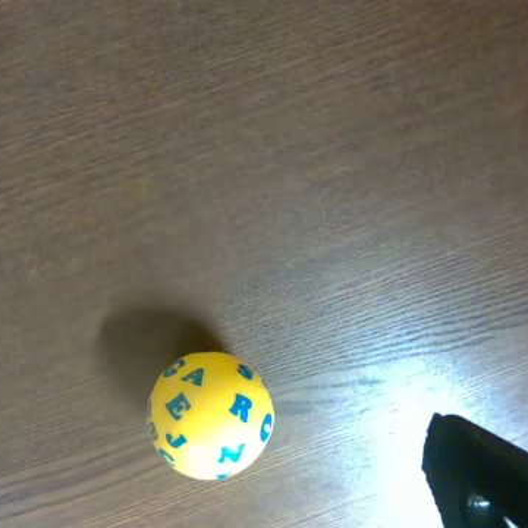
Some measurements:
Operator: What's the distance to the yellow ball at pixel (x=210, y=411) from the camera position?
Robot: Roughly 22.7 cm.
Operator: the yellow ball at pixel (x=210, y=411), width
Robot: Something like 6.3 cm.
